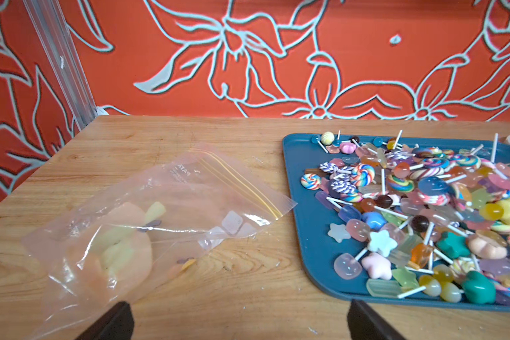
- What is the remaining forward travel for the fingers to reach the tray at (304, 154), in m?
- 0.273 m.
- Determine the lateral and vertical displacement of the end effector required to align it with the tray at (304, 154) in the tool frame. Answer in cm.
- Right 10.5 cm, down 3.2 cm.
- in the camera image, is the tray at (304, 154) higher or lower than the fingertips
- Higher.
